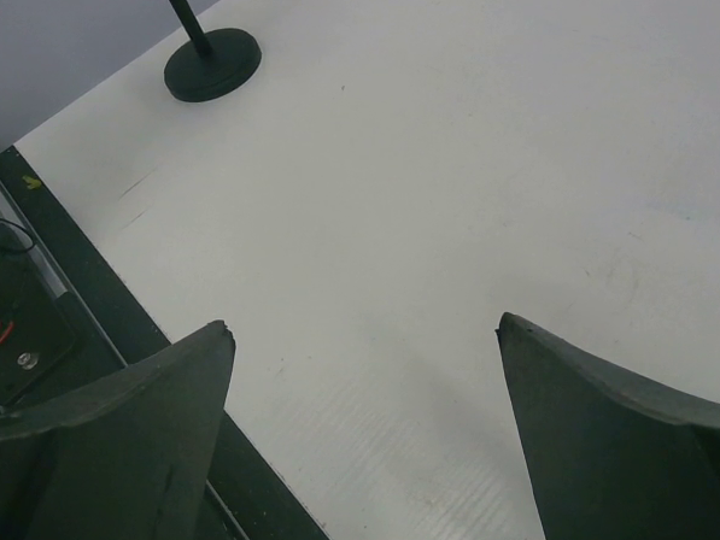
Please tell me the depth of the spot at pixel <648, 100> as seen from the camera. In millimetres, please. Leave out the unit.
369

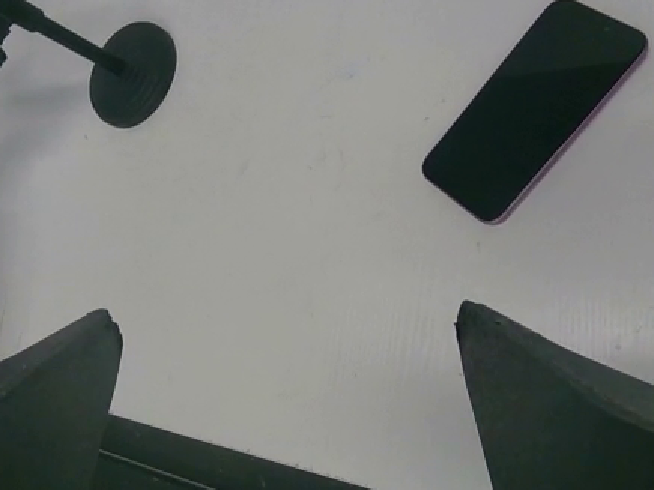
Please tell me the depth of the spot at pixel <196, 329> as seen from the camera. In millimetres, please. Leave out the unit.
489

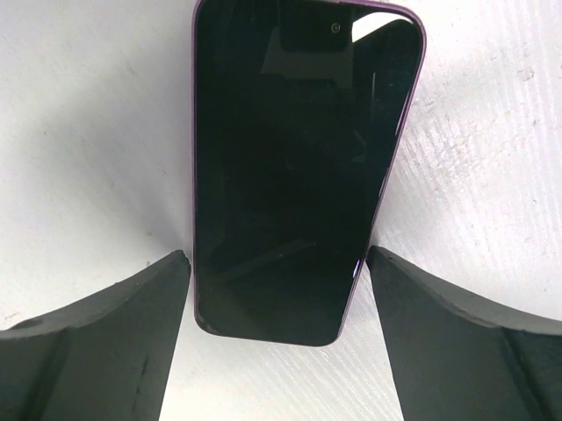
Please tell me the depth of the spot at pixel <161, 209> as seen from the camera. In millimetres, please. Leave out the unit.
144

